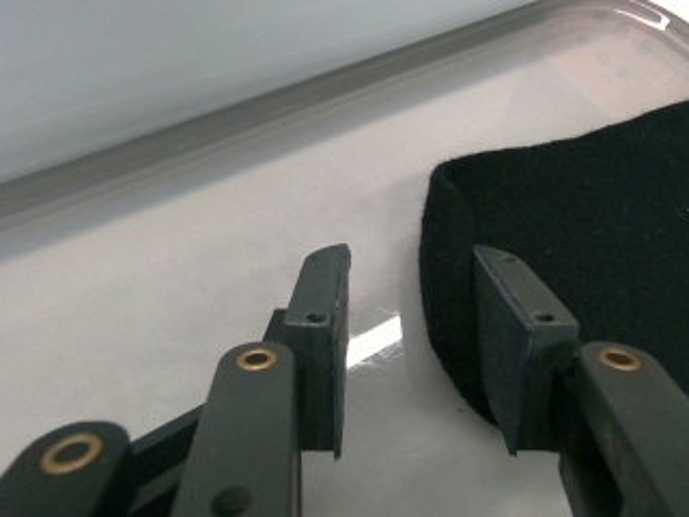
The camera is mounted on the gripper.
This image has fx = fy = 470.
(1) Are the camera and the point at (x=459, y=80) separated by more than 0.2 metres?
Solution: nope
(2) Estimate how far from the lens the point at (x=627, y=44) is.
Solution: 0.181 metres
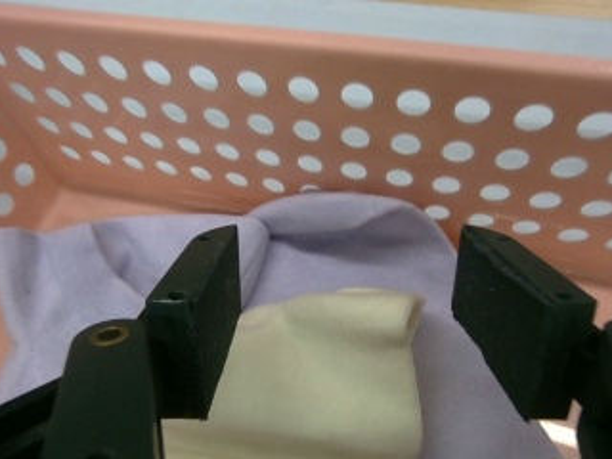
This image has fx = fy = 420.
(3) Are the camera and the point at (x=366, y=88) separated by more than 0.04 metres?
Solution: yep
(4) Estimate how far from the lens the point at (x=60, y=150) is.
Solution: 0.173 metres
